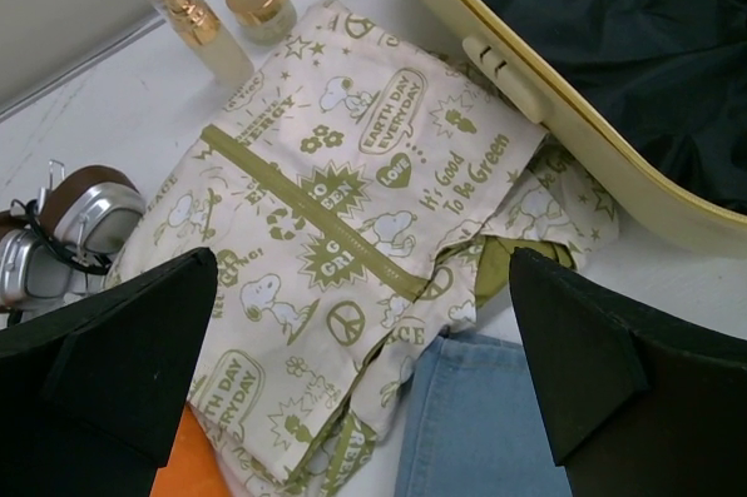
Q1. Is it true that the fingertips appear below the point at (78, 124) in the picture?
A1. yes

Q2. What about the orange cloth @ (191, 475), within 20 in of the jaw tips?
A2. yes

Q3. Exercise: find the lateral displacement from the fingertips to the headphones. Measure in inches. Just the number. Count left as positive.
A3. +9.7

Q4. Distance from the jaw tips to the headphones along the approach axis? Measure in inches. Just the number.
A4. 5.9

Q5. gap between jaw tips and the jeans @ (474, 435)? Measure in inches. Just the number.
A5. 8.4

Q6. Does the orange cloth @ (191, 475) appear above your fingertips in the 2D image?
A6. no

